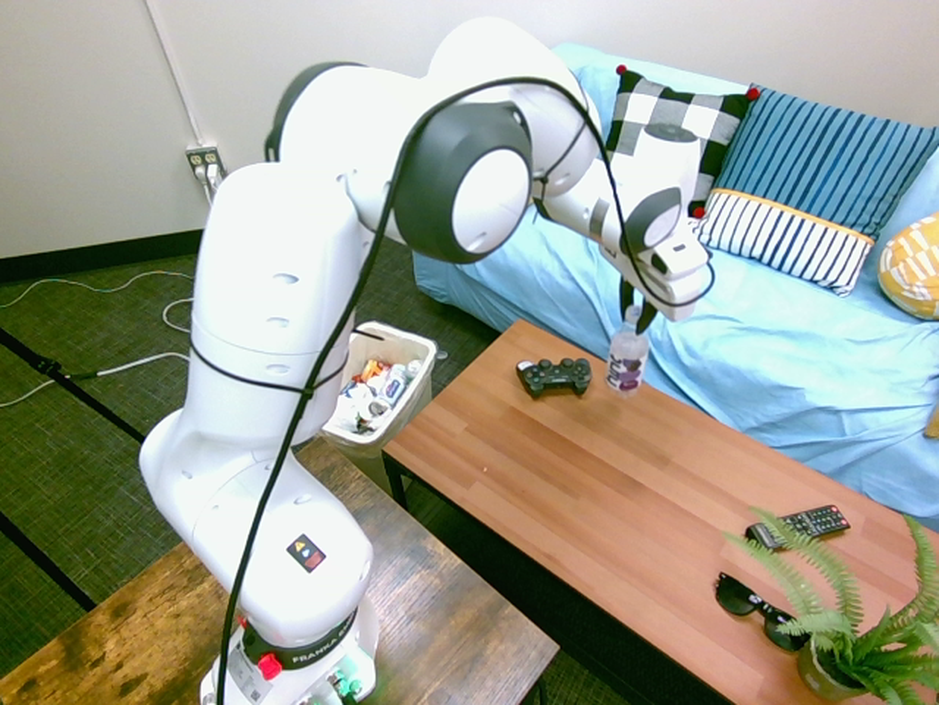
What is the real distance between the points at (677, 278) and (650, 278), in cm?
5.9
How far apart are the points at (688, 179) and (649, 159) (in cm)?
6.8
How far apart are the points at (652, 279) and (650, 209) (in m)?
0.18
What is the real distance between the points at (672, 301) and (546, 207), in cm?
22.7
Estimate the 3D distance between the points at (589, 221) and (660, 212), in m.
0.09
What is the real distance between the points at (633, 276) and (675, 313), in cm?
10.1
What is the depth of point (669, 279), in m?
0.78
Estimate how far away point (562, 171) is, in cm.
48.9
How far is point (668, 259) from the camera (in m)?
0.77
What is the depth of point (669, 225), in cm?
70.8
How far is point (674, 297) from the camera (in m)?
0.79
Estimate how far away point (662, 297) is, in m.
0.83
